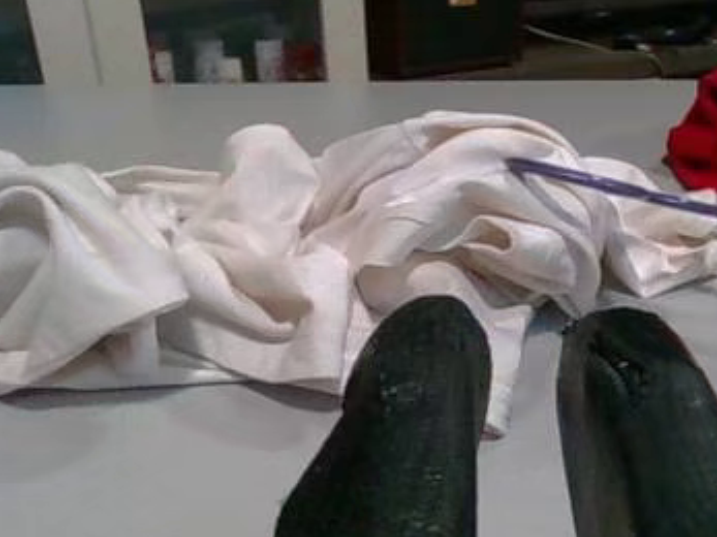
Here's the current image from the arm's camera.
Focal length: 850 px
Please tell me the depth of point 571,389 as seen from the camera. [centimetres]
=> ~9.0 centimetres
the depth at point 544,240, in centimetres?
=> ~29.5 centimetres
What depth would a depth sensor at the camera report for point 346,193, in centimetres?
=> ~35.3 centimetres
